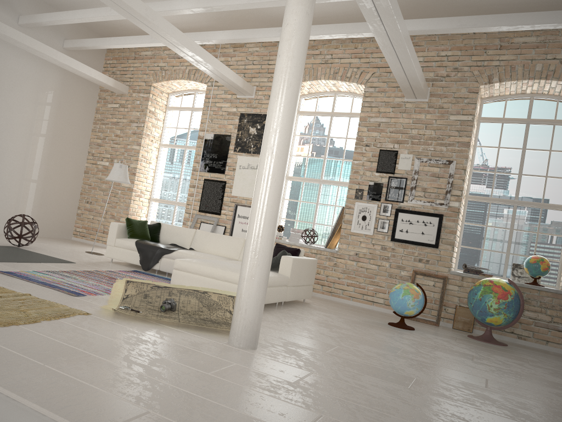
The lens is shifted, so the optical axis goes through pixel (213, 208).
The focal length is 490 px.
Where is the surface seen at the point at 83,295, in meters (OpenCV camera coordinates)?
(-1.30, 0.87, 4.87)

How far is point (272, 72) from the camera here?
9346 millimetres

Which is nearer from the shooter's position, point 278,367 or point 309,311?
point 278,367

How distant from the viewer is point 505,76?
739 cm

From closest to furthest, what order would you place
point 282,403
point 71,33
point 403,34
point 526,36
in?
point 282,403, point 403,34, point 526,36, point 71,33

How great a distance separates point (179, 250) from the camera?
754 cm

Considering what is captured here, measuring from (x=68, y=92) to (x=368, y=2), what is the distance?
7462mm

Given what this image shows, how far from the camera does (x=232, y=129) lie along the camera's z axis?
964cm

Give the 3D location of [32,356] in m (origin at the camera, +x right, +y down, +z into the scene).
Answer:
(-1.05, 0.86, 2.83)

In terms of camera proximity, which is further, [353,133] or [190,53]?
[353,133]

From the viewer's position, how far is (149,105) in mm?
10822

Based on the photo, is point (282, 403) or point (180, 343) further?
point (180, 343)

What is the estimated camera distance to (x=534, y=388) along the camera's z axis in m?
4.25

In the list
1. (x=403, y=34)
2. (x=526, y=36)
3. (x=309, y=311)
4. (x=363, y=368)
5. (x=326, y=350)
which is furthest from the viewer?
(x=526, y=36)

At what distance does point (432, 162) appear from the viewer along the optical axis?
25.4 feet

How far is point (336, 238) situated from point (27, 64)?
6918 millimetres

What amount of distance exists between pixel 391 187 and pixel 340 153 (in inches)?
58.7

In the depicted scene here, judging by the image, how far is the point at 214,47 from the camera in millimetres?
10065

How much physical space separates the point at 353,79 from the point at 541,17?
2.93 metres

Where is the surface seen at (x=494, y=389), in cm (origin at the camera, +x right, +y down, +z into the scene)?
(228, 147, 398)

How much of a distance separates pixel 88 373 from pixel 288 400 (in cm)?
115

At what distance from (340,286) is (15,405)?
678cm

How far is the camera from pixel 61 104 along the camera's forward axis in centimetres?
1068
